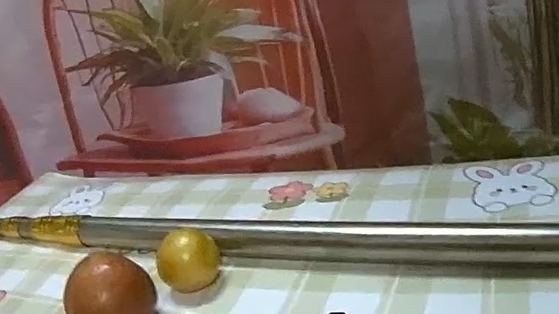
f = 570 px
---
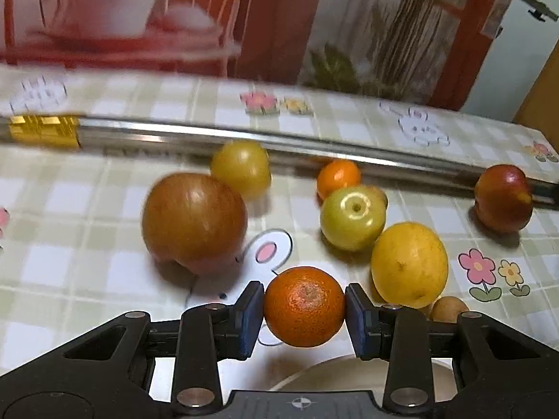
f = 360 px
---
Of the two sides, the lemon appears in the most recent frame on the right.
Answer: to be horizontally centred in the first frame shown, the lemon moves right.
